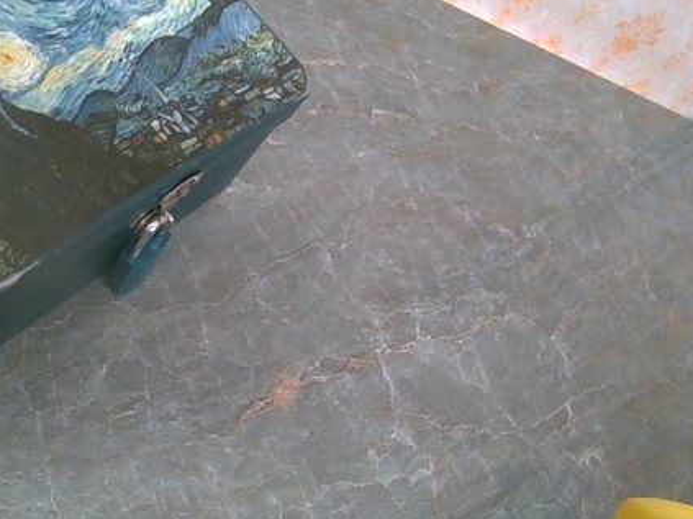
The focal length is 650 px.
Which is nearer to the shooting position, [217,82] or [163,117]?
[163,117]

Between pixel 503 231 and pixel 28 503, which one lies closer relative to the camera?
pixel 28 503

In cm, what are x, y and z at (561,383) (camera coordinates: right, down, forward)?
(12.9, 7.6, 40.2)

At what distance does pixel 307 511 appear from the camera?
0.264 m

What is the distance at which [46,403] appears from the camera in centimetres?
22.3

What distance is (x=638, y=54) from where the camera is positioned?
691 mm

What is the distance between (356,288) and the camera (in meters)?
0.340

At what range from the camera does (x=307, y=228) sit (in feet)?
1.111

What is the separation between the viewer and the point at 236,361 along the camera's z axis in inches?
10.94

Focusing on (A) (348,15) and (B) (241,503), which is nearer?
(B) (241,503)

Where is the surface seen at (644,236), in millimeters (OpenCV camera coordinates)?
(243, -18, 557)

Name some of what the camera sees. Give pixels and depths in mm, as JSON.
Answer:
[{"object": "box", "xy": [9, 59], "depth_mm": 192}, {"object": "padlock", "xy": [151, 244], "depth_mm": 247}, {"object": "grey marbled table", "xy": [451, 321], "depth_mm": 371}, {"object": "small metal hasp", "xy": [171, 198], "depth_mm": 224}]

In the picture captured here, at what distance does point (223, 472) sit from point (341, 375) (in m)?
0.079

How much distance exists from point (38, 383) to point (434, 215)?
10.15 inches

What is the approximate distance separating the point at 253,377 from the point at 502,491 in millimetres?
148

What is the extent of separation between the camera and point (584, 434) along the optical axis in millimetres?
393

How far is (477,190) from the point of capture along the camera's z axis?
446mm

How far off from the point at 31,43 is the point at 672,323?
0.487m
